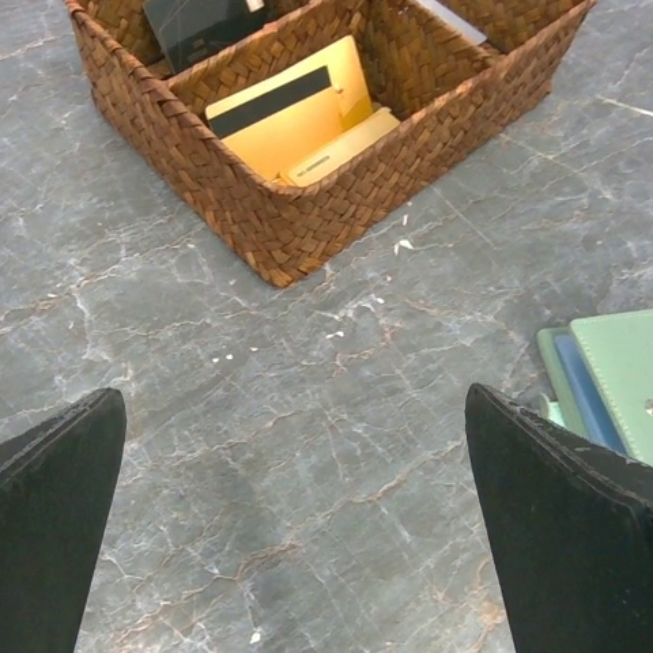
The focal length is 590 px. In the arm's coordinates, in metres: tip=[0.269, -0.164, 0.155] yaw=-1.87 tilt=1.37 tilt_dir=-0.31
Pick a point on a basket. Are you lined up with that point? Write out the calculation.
Basket: pixel (342, 204)
Going straight down, the gripper lands at: (277, 511)
Offset right in the image ~ 0.029 m
Offset up in the image ~ 0.140 m
Image right, in the arm's axes = (cos(yaw), sin(yaw)) = (cos(-1.87), sin(-1.87)) = (-0.295, -0.956)
Image up, in the arm's axes = (-sin(yaw), cos(yaw)) = (0.956, -0.295)
Move = offset right * image right + offset up * image up = 0.029 * (-0.295, -0.956) + 0.140 * (0.956, -0.295) = (0.125, -0.069) m
Goal = tip + move = (0.269, -0.164) + (0.125, -0.069) = (0.394, -0.233) m
Distance to move = sqrt(0.125**2 + (-0.069)**2) = 0.143 m
Lined up (within 0.02 m)? 0.143 >= 0.02, so no
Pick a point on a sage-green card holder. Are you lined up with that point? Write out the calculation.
Sage-green card holder: pixel (650, 387)
Going straight down, the gripper lands at: (277, 511)
Offset right in the image ~ 0.184 m
Offset up in the image ~ 0.056 m
Image right, in the arm's axes = (cos(yaw), sin(yaw)) = (cos(-1.87), sin(-1.87)) = (-0.295, -0.956)
Image up, in the arm's axes = (-sin(yaw), cos(yaw)) = (0.956, -0.295)
Move = offset right * image right + offset up * image up = 0.184 * (-0.295, -0.956) + 0.056 * (0.956, -0.295) = (-0.001, -0.192) m
Goal = tip + move = (0.269, -0.164) + (-0.001, -0.192) = (0.268, -0.356) m
Distance to move = sqrt((-0.001)**2 + (-0.192)**2) = 0.192 m
Lined up (within 0.02 m)? 0.192 >= 0.02, so no
